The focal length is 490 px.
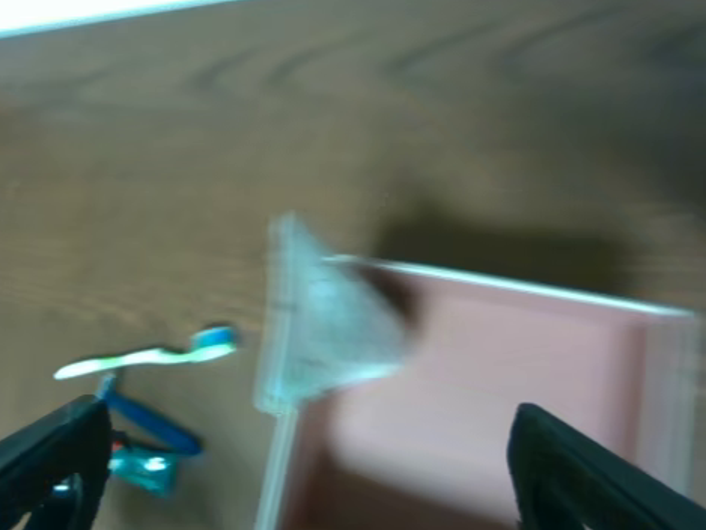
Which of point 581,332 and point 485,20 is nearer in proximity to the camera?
point 581,332

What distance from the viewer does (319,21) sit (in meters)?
0.47

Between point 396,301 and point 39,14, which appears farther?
point 39,14

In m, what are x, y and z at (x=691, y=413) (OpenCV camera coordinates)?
(0.214, 0.094, 0.332)

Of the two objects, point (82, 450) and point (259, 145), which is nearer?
point (82, 450)

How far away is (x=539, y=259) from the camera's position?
37.3 centimetres

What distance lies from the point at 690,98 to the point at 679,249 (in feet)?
0.37

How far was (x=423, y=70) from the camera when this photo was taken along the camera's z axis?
428 millimetres

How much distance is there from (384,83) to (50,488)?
1.373 ft

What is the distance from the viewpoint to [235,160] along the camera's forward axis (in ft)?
1.50

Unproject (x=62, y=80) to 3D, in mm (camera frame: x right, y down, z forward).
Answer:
(-345, -220, 544)

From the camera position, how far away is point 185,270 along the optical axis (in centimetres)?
44.6

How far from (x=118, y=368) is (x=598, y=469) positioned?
45.6cm

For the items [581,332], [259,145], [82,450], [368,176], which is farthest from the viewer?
[259,145]

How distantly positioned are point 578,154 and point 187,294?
0.34m

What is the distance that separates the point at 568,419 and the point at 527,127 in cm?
21.8

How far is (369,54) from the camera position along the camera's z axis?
445 millimetres

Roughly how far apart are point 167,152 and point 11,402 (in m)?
0.30

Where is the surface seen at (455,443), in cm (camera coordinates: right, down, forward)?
(7.2, 12.8, 35.9)

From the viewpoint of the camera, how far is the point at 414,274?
315 millimetres

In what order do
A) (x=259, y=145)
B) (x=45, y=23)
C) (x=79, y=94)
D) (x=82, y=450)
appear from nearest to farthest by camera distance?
(x=82, y=450) → (x=259, y=145) → (x=79, y=94) → (x=45, y=23)

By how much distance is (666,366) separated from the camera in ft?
1.01

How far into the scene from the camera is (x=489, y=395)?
36.0 centimetres
